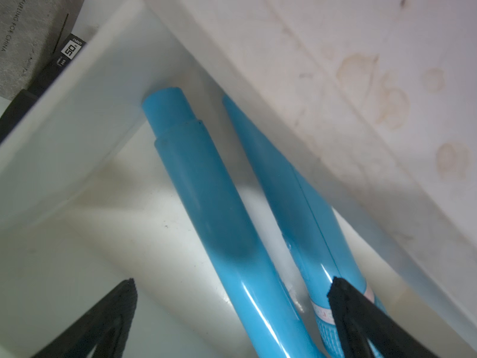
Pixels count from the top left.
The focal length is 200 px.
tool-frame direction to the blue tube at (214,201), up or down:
up
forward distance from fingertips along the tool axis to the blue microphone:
3 cm
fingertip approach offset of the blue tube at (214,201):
3 cm
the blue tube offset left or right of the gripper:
1 cm to the left
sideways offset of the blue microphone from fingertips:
3 cm to the right
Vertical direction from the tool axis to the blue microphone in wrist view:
up
